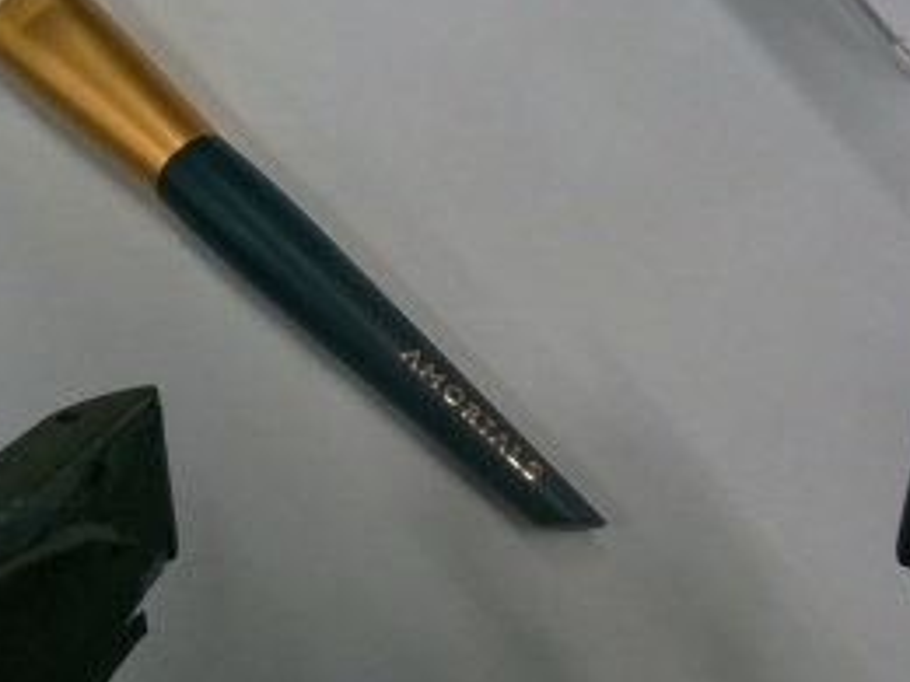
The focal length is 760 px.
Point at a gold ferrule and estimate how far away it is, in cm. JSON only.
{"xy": [57, 40], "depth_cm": 14.0}
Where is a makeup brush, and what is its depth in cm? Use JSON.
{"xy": [12, 12], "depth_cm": 13.9}
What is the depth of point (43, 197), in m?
0.15
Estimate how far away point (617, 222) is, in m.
0.15
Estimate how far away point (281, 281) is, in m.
0.14
